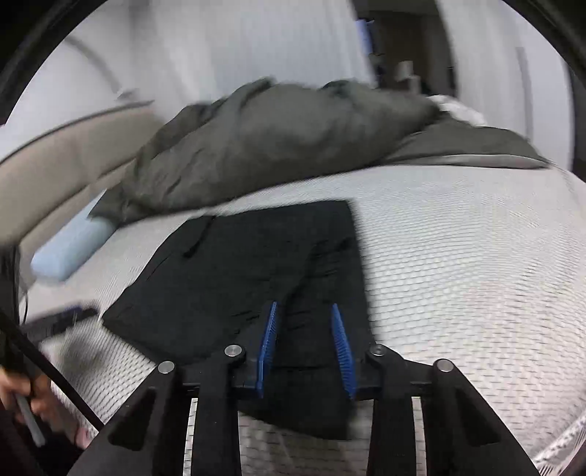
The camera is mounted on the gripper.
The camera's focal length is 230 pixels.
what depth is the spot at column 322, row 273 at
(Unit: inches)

Approximately 8.6 in

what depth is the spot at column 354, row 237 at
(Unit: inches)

Approximately 10.2 in

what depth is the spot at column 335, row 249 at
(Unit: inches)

Approximately 9.6 in

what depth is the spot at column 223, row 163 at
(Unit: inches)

Approximately 21.0 in

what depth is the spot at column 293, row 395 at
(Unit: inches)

Approximately 5.1 in

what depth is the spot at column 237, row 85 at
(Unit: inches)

Approximately 62.3 in

